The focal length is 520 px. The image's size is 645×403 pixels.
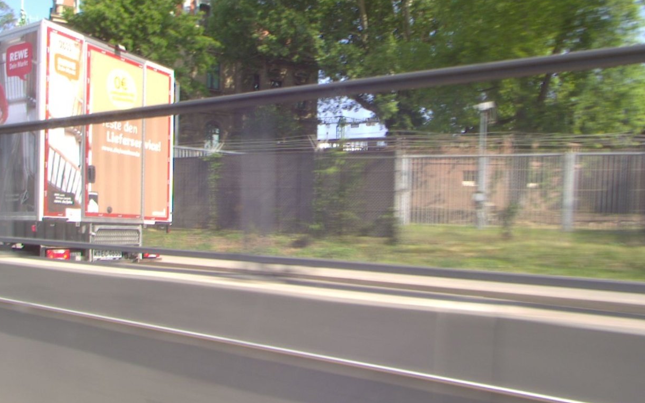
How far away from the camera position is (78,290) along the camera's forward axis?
3191 mm

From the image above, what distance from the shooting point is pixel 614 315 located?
6.45 m

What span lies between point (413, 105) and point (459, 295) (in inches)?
214

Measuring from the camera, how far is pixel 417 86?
2.42 meters

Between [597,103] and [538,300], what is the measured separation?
1569 cm

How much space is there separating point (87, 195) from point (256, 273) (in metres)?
1.49

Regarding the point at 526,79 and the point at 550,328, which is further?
the point at 550,328

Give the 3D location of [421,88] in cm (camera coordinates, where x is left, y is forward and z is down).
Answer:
(-44, 242, -49)

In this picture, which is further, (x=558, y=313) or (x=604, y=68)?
(x=558, y=313)

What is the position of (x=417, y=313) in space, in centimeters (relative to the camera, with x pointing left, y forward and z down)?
(-103, 574, 118)

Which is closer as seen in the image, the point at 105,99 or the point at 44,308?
the point at 44,308

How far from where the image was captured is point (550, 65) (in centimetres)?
216

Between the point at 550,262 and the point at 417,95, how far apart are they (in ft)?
25.7

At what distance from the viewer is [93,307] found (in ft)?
10.3

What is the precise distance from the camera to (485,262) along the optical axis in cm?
958

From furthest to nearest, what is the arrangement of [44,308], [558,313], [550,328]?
1. [558,313]
2. [550,328]
3. [44,308]

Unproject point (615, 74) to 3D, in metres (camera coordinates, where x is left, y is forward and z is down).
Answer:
(-1.11, 2.11, -0.46)

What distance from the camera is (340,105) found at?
2.64 m

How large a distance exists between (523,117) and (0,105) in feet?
65.5

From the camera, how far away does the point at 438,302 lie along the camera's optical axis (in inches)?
264

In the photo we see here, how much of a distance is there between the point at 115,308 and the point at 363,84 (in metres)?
1.91

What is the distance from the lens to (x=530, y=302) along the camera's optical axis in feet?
23.0

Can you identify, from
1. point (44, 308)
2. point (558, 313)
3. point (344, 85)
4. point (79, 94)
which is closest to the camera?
point (344, 85)
